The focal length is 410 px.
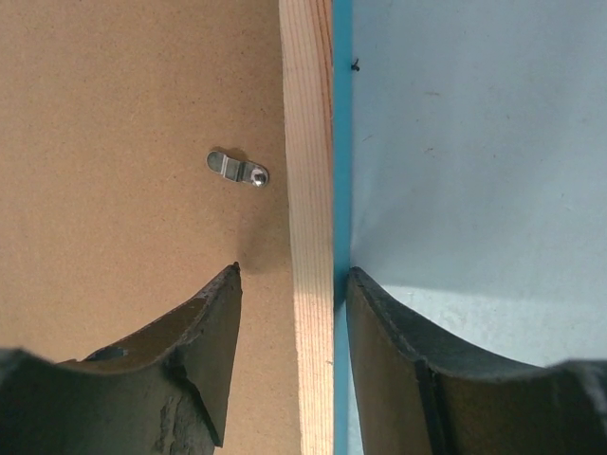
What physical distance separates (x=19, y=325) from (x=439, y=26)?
0.859 feet

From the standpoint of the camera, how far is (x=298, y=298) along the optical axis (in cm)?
14.5

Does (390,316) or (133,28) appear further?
(133,28)

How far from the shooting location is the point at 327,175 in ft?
0.41

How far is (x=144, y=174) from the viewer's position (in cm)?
16.5

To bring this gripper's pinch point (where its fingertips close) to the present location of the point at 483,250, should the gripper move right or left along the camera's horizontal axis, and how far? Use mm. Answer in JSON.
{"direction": "right", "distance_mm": 62}

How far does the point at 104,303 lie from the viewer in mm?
201

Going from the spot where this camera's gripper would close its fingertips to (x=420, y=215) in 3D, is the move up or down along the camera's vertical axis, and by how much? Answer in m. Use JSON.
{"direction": "up", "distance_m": 0.021}

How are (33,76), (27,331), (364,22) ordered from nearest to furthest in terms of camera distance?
(364,22), (33,76), (27,331)

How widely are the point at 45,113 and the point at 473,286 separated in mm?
184

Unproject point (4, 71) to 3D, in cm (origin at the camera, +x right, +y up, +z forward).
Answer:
(-12.8, 6.7, 17.1)

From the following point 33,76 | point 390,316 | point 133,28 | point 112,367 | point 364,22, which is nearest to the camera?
point 112,367

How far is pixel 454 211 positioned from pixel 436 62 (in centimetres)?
4.6

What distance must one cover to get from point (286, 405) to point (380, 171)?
0.11 metres

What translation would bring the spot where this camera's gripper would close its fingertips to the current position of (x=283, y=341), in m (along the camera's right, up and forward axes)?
(-0.004, -0.031, 0.022)

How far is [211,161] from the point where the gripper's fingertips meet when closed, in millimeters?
51

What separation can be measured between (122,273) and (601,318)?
0.615 ft

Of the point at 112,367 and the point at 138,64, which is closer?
the point at 112,367

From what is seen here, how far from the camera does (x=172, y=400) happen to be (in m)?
0.07

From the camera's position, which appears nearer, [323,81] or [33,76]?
[323,81]

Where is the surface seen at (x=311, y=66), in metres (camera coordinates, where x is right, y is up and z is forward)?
(0.002, 0.046, 0.116)

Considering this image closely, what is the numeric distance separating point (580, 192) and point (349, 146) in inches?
2.67

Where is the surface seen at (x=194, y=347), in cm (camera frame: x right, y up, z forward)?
(-2.1, -2.3, 7.9)

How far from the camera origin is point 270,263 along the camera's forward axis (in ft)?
0.52

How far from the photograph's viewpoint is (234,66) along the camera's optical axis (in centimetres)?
13.6

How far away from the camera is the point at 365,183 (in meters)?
0.14

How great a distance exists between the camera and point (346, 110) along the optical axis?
12.7 cm
